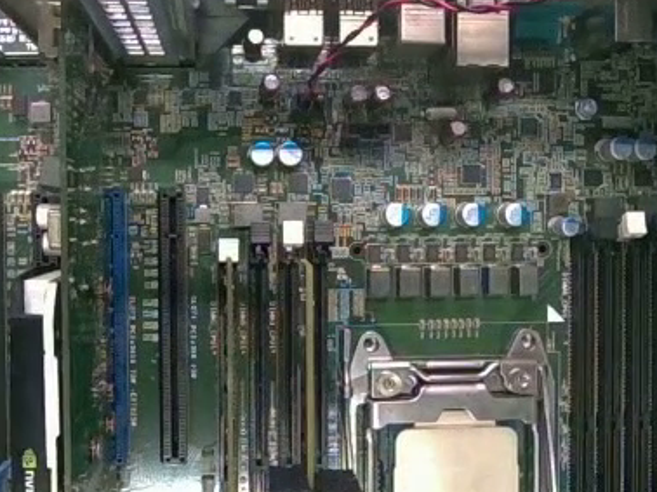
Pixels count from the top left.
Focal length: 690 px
In camera coordinates, the graphics card at pixel [35, 451] has a depth of 0.160 metres.
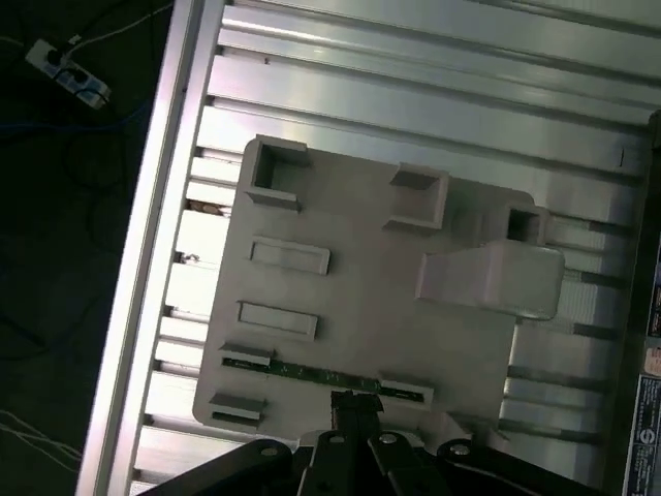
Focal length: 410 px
In camera coordinates, the grey fixture plate at pixel [362, 269] has a depth of 0.294 metres.
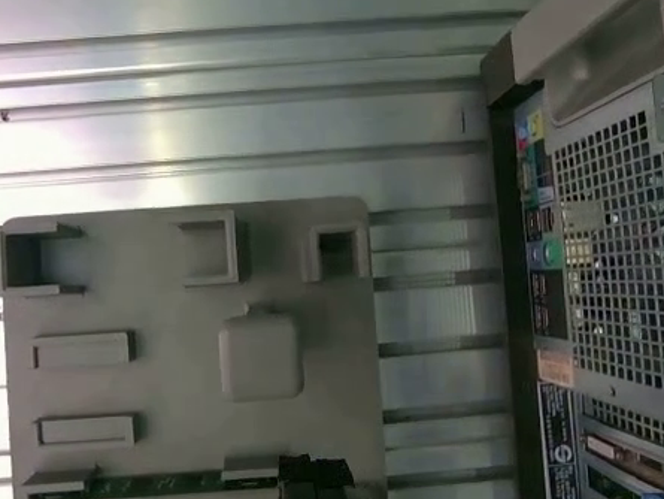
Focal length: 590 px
In camera coordinates, point [212, 208] has a depth of 0.346 metres.
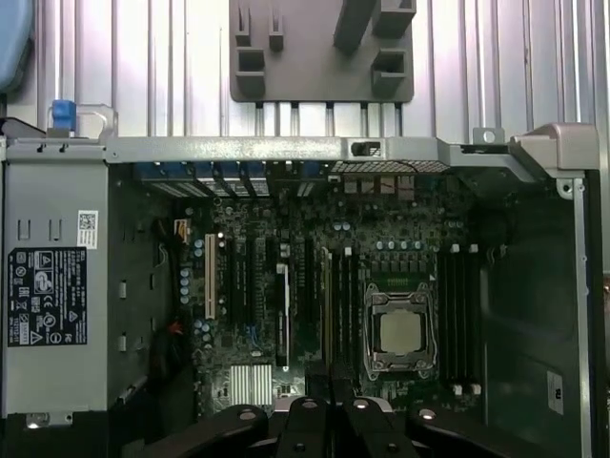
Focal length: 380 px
In camera coordinates, the socket at pixel [400, 329] has a depth of 0.397 metres.
